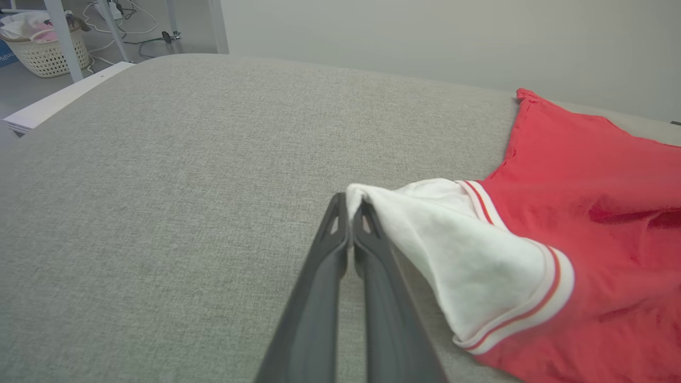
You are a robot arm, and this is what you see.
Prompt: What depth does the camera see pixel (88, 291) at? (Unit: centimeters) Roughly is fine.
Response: It's 14 centimeters away.

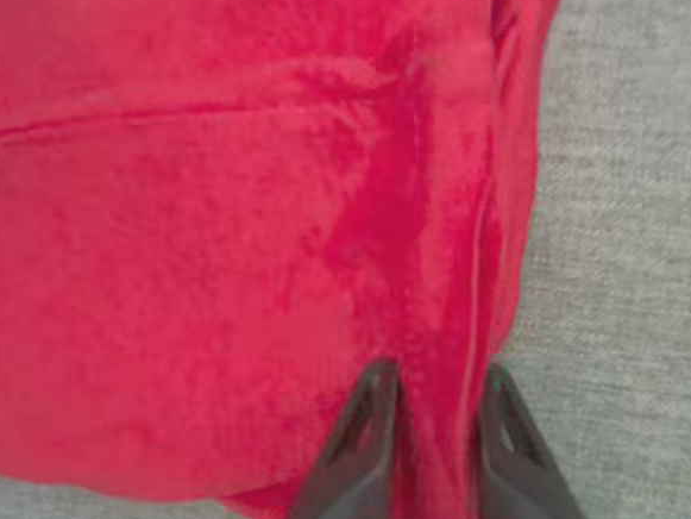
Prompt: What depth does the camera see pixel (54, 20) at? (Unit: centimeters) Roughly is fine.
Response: It's 13 centimeters away.

